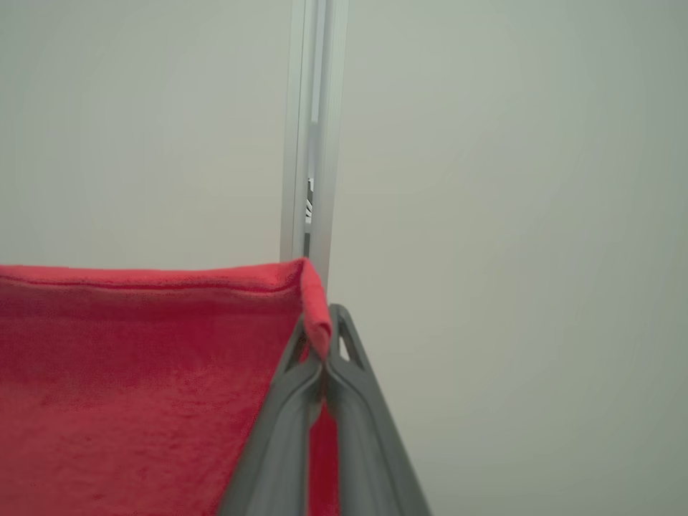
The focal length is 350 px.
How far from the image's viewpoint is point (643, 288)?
0.503 meters

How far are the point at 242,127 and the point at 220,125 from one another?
1.37 inches

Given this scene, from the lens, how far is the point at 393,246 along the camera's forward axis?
1.754 feet

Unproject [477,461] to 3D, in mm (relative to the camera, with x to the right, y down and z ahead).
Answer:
(208, 317, 538)

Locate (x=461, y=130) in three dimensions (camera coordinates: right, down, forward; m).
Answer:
(0.162, -0.176, 0.516)

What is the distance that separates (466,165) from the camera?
0.519 metres

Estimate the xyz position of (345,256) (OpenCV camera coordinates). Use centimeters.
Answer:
(0.1, -0.1, 54.3)

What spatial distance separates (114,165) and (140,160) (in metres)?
0.047

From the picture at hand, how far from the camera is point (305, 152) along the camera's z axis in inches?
20.84

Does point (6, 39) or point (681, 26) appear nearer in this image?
point (681, 26)

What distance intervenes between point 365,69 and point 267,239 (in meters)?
0.279

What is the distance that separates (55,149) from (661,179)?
0.898 meters

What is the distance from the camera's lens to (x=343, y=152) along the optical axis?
1.739ft

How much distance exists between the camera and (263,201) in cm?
53.8

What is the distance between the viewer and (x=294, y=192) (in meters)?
0.536

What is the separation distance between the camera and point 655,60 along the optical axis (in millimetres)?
485

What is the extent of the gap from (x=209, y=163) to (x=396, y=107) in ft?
0.940

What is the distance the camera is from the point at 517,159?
51.2 cm

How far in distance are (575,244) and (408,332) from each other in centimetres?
25.9
